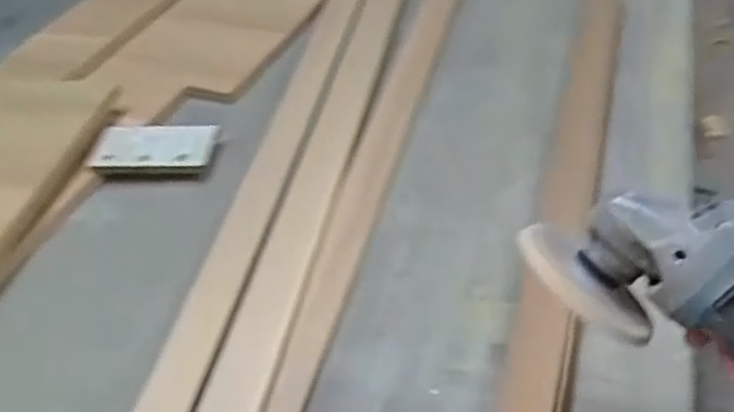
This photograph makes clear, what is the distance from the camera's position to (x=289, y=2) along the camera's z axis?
46.09 inches

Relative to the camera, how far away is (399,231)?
772 mm

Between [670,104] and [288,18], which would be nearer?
[670,104]

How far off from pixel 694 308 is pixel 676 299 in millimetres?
10

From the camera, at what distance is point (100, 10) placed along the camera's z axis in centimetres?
133.0

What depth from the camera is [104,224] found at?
2.706ft

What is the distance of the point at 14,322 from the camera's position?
73.7 centimetres

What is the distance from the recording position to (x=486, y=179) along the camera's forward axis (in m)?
0.866

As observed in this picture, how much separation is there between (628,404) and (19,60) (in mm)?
910

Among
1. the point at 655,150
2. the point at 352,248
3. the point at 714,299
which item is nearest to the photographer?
the point at 714,299

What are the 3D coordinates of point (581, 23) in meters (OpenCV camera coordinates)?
(0.306, -0.260, 1.040)

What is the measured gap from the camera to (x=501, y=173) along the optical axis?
0.884 m

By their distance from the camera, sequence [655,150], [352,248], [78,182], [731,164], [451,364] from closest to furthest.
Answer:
[451,364] < [352,248] < [78,182] < [655,150] < [731,164]

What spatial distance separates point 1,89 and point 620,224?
90.1 centimetres

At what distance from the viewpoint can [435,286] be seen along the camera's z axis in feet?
2.400

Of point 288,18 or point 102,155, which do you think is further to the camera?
point 288,18

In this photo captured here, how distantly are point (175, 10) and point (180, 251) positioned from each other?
0.463 meters

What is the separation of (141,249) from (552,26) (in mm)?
632

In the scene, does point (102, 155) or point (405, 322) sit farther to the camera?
point (102, 155)

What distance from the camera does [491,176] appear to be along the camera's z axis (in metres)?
0.877

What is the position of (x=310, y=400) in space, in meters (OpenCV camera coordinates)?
(-0.049, 0.170, 0.640)

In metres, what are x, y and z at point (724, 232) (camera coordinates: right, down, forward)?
(0.193, 0.014, 0.396)

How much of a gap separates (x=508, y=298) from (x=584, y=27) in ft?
1.657
